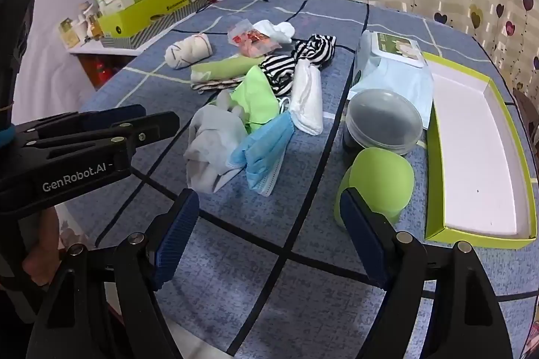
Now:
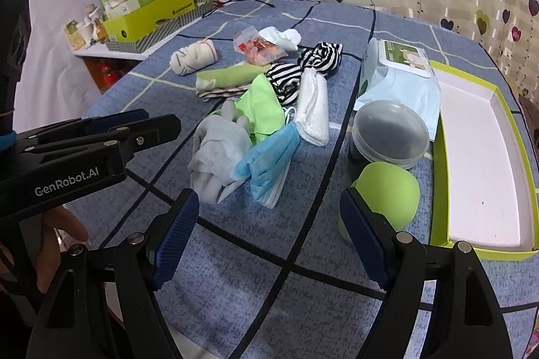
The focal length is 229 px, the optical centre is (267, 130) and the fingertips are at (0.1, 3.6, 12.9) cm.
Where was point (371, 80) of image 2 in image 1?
[364, 70]
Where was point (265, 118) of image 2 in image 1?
[260, 108]
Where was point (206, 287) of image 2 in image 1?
[203, 277]
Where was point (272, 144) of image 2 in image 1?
[266, 133]
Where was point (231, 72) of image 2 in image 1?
[225, 64]
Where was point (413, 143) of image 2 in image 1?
[407, 130]
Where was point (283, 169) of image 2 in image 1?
[278, 157]
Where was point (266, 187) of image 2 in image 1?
[261, 175]
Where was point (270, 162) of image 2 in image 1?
[265, 149]
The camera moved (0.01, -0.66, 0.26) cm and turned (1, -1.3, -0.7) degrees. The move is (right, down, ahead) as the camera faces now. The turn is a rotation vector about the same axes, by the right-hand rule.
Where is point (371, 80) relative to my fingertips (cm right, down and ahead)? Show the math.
In image 1: (364, 70)
Lens distortion: too large to triangulate
Estimated depth ≈ 23.3 cm
Right of the camera ≈ 11.6 cm
Down from the camera ≈ -5.7 cm
Offset = (right, down, depth) − fingertips = (11.6, -5.7, 23.3) − (0.1, 3.6, 12.9) = (11.5, -9.3, 10.4) cm
If I closed now, would that point be between the fingertips? no
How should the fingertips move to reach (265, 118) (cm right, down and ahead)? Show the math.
In image 1: (260, 108)
Lens distortion: small
Corrected for the turn = (260, 108) rotated by (-1, 1.3, 0.7) degrees = (265, 112)
Disparity in y = 112 − 118 = -6 px, too small to triangulate
Estimated depth ≈ 24.2 cm
Right of the camera = (x − centre x) × depth ÷ focal length = (265 − 267) × 24.2 ÷ 229 = -0.2 cm
Down from the camera = (y − centre y) × depth ÷ focal length = (118 − 130) × 24.2 ÷ 229 = -1.3 cm
Offset = (right, down, depth) − fingertips = (-0.2, -1.3, 24.2) − (0.1, 3.6, 12.9) = (-0.3, -4.9, 11.3) cm
If I closed now, would that point be between the fingertips? no
